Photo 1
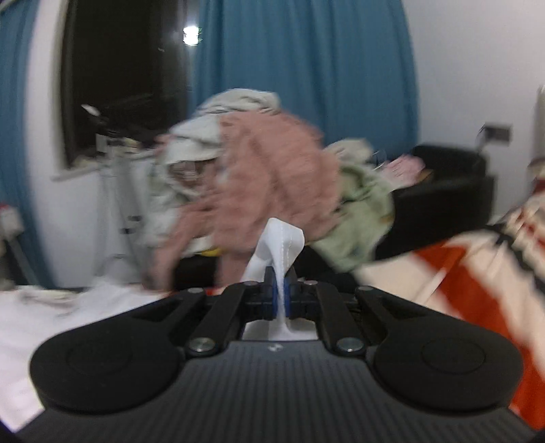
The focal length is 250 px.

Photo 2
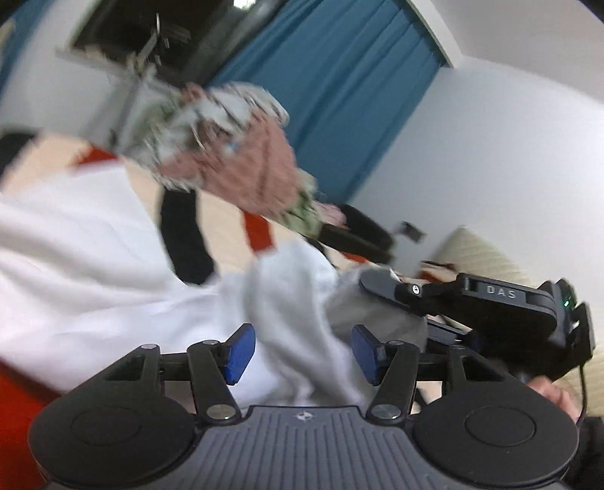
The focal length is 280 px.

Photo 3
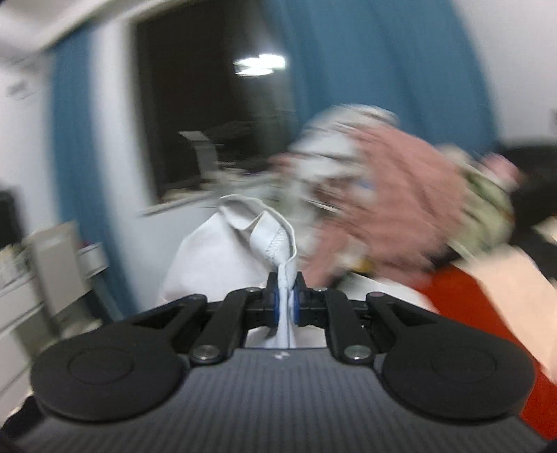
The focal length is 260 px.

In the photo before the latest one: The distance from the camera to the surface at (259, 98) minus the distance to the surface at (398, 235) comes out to -0.7 m.
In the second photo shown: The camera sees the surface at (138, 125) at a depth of 1.2 m.
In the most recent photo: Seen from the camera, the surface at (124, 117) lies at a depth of 1.4 m.
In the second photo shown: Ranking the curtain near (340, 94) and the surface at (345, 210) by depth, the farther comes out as the surface at (345, 210).
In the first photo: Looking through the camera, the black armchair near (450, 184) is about 0.8 m away.
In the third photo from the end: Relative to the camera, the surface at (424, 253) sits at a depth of 0.4 m.
